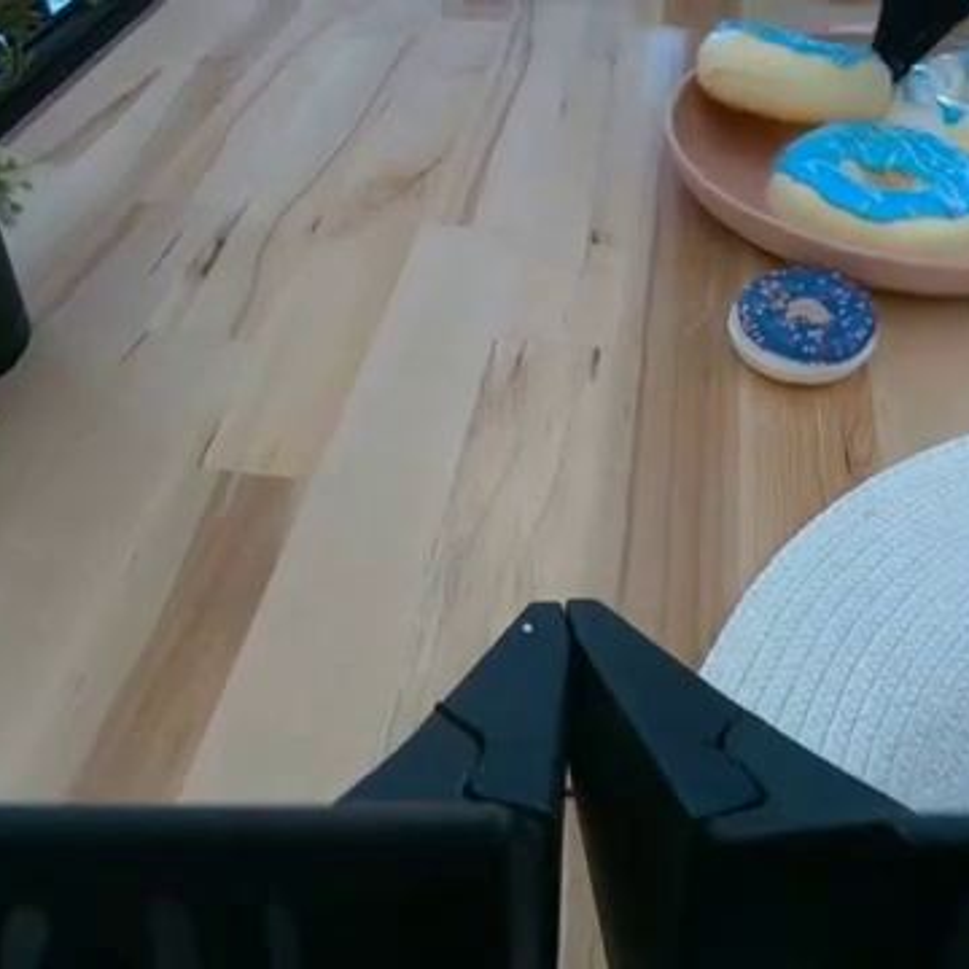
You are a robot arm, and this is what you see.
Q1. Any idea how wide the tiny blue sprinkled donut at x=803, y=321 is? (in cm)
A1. 4.9

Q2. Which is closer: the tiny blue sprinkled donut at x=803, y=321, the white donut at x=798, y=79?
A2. tiny blue sprinkled donut

